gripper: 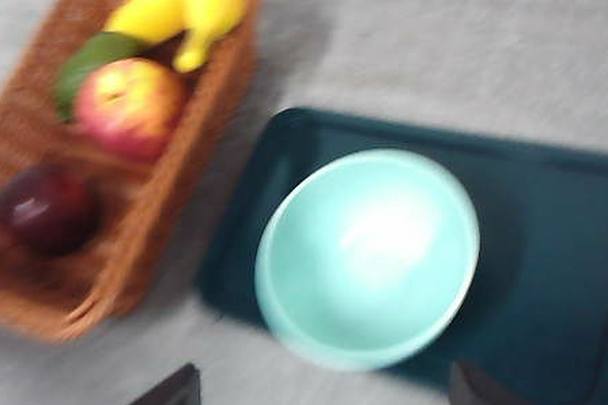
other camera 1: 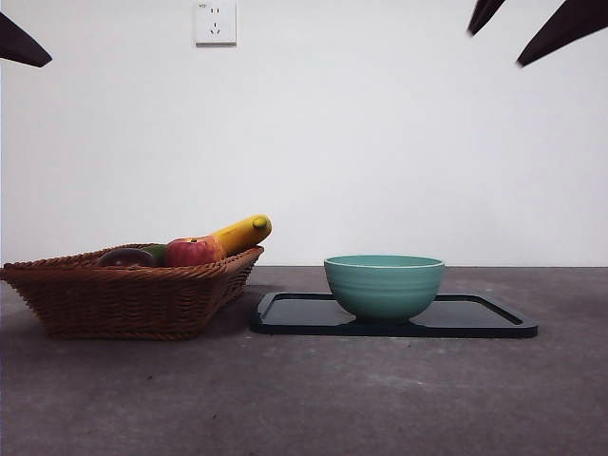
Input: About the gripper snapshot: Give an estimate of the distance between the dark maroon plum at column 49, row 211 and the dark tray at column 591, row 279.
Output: 350 millimetres.
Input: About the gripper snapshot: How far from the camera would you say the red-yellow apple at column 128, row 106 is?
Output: 418 millimetres.
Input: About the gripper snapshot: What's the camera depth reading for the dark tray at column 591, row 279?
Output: 341 millimetres.
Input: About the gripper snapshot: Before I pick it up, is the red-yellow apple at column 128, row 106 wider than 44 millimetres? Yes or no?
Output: Yes.
